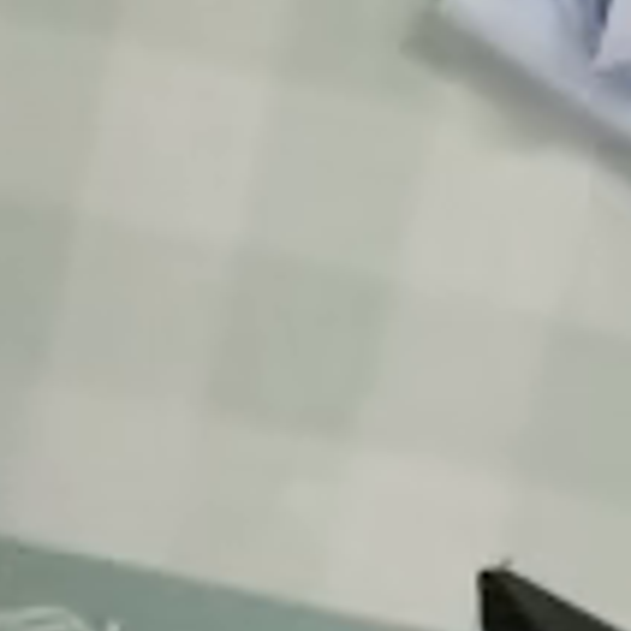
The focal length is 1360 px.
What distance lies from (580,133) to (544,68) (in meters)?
0.018

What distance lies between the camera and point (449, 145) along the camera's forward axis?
1.086 feet

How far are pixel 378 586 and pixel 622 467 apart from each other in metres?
0.066

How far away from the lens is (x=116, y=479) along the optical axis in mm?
334

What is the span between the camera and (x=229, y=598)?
33.7cm

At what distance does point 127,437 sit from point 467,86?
0.388 feet

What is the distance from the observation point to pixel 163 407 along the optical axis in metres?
0.333

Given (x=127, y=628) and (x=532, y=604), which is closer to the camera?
(x=532, y=604)

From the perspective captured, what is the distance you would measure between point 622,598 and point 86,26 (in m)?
0.192

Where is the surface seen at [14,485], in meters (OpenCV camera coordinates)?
(-0.074, 0.042, 0.333)

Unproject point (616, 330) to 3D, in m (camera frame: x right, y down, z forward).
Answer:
(0.072, 0.004, 0.336)

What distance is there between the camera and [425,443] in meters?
0.337

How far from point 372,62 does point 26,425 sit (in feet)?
0.400

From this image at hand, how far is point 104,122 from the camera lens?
0.329 meters

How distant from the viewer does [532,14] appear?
1.077 ft

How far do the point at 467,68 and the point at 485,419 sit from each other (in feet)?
0.278

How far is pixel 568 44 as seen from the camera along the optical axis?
32.9 cm

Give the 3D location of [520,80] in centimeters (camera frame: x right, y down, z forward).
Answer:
(4.9, -5.6, 33.0)

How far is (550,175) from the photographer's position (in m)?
0.333
